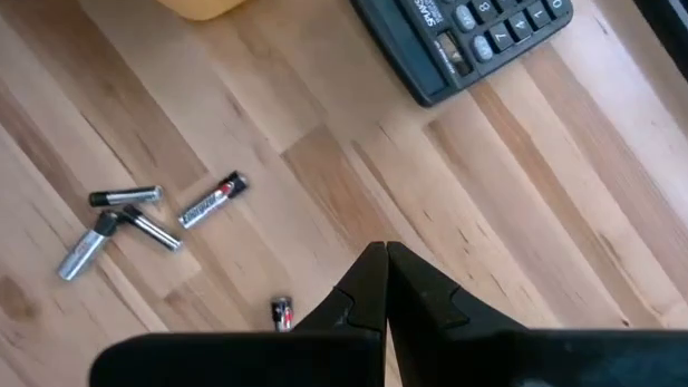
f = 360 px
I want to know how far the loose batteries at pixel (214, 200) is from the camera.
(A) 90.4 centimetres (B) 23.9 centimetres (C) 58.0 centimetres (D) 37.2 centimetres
B
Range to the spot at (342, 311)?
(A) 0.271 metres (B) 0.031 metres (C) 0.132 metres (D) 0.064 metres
D
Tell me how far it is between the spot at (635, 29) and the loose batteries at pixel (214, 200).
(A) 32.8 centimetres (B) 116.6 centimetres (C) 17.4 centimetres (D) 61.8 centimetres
A
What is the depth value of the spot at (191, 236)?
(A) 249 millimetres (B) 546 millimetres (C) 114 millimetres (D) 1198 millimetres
A
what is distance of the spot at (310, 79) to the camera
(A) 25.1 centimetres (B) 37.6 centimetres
A
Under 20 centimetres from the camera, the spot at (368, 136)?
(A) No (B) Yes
A
